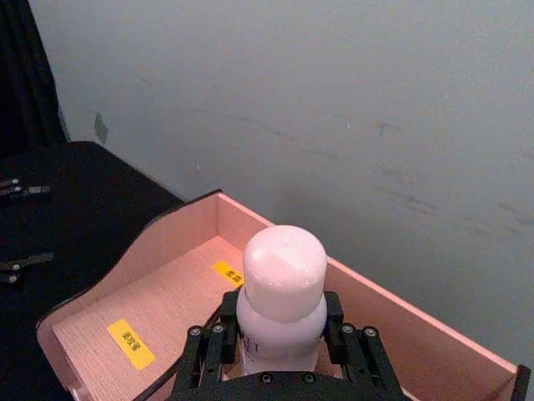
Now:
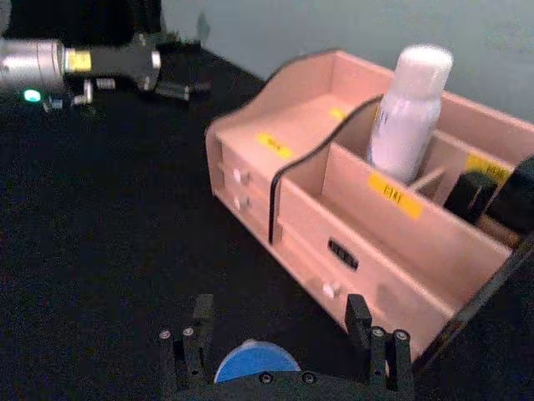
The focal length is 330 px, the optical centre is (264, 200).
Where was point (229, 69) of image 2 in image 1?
[126, 176]
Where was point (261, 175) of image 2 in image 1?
out of view
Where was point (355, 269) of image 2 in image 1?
out of view
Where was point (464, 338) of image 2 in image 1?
out of view
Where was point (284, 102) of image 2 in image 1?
[157, 260]
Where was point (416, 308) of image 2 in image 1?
out of view
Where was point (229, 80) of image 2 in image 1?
[124, 191]
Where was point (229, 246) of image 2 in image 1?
out of view
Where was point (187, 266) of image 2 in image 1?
out of view
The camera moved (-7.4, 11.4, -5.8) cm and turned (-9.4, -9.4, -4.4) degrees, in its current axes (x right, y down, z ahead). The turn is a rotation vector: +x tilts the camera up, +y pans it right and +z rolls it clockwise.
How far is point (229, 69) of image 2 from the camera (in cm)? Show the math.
Match in image 1: (126, 176)
Lens distortion: small
Without the rotation = (126, 176) rotated by (9.4, 9.4, 4.4) degrees = (187, 115)
Shift in y = 115 − 69 = 46 px
Pixels from centre = 115 − 200 = -85 px
Depth = (focal length × move down − pixels from centre × move ahead) / shift = (330 × 11.4 − (-85) × (-5.8)) / 46 = (3762 − 493) / 46 = 3269 / 46 = 71.1 cm
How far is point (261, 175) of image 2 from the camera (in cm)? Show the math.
Match in image 1: out of view, so can't triangulate
Depth ≈ 30.3 cm
